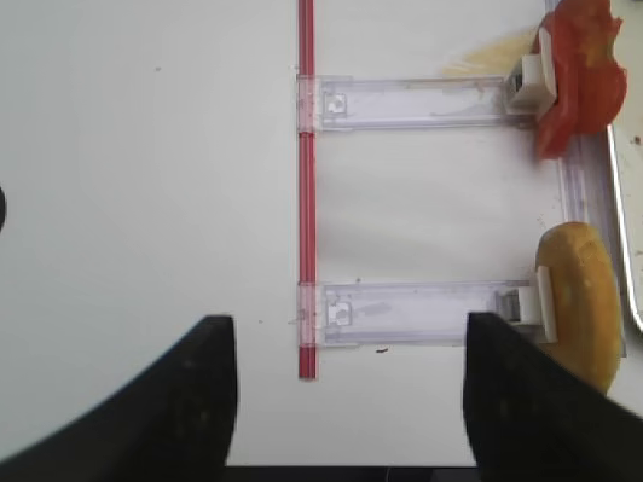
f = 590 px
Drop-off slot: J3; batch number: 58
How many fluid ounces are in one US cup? 8 fluid ounces
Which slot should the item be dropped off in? J3
What's the z-distance of the spot at (117,39) from the camera? 15.9 inches.
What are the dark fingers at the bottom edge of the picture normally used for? Gripping and picking things up
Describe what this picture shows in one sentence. A white surface seen from above holds two clear plastic strips joined to a thin red bar, with a red item and a tan, bread-like item at the right and dark blurry gripper fingers at the bottom.
